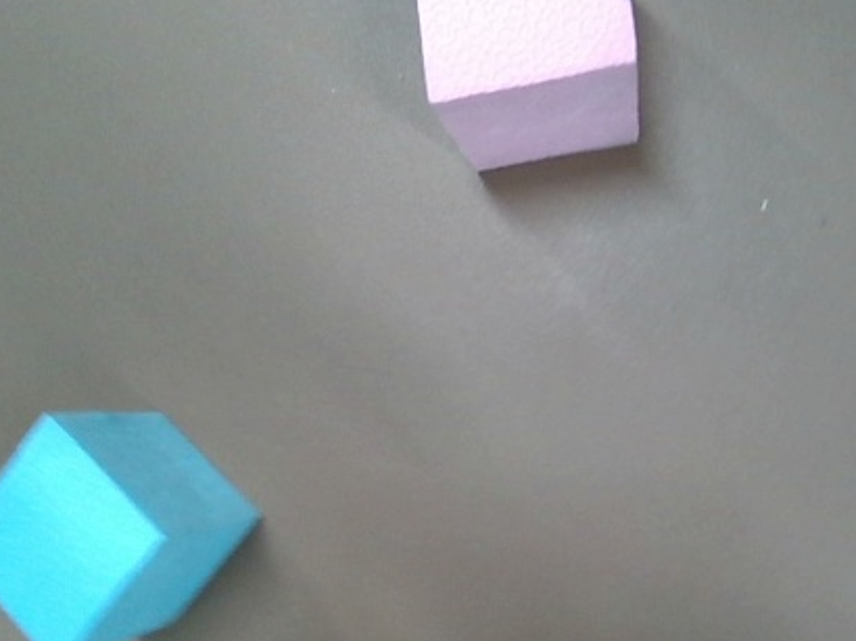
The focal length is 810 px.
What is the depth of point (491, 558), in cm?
29.7
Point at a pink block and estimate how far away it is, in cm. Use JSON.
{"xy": [520, 30], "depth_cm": 22.8}
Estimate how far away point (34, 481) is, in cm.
26.6
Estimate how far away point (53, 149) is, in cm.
33.3
